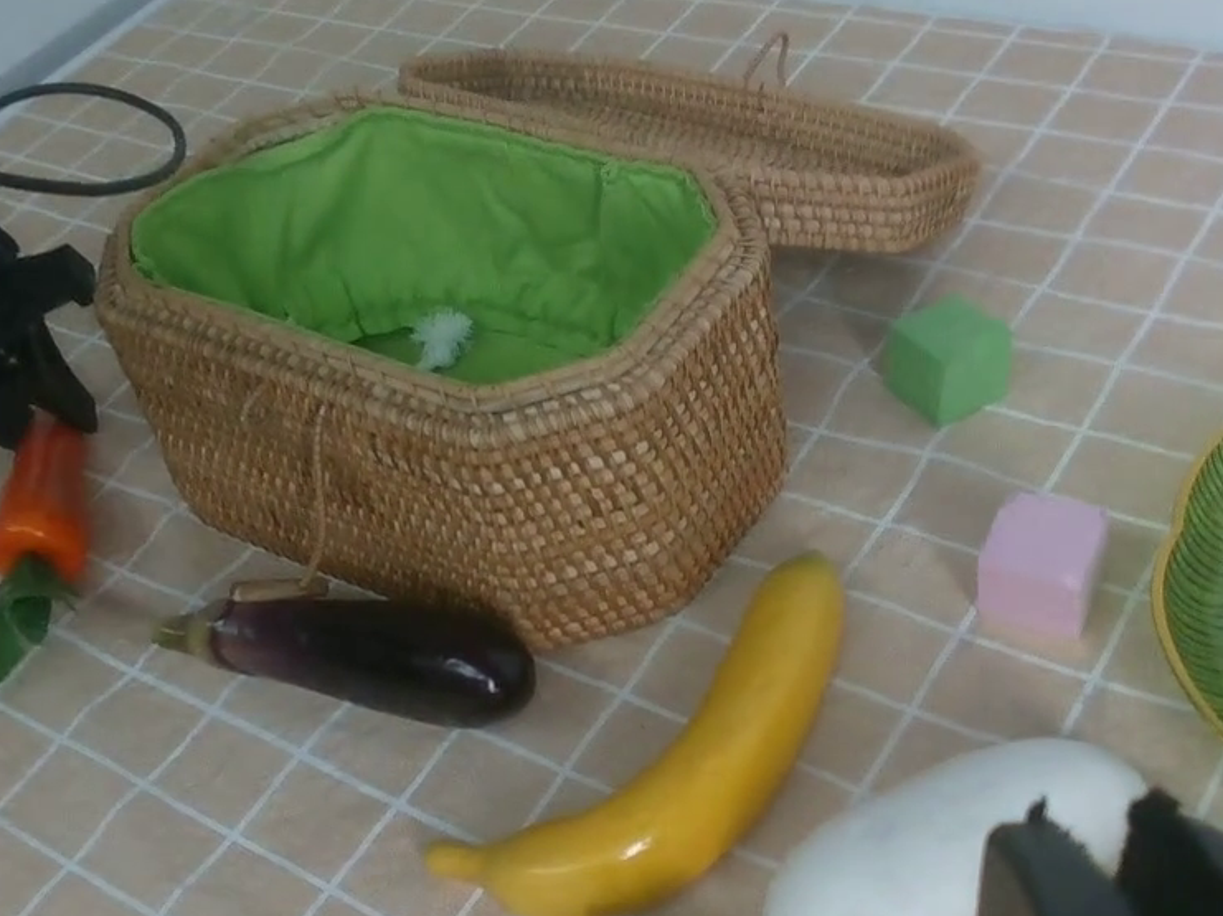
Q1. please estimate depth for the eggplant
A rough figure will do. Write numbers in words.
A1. twenty-two inches

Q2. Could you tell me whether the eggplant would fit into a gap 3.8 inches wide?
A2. yep

